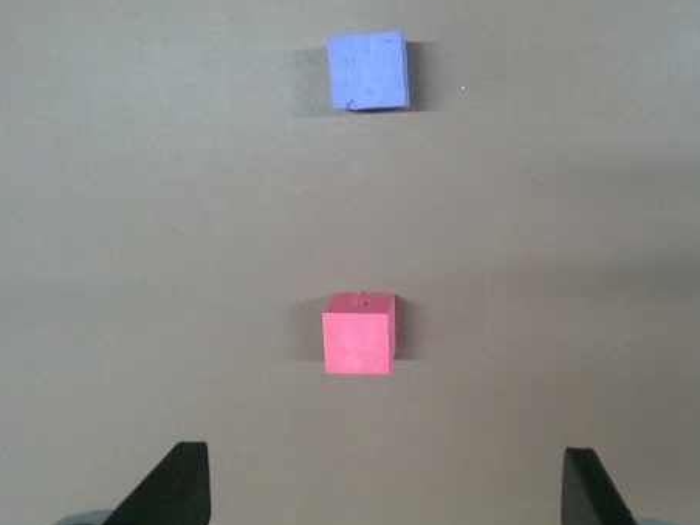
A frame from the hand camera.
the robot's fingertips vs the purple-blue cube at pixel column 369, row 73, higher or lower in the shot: Lower
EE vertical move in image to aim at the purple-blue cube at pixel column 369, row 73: Up
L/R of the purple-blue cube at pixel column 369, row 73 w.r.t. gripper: Left
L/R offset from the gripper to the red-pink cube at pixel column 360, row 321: Left 5 cm
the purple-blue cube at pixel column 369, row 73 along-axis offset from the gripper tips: 34 cm
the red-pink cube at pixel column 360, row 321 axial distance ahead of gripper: 37 cm
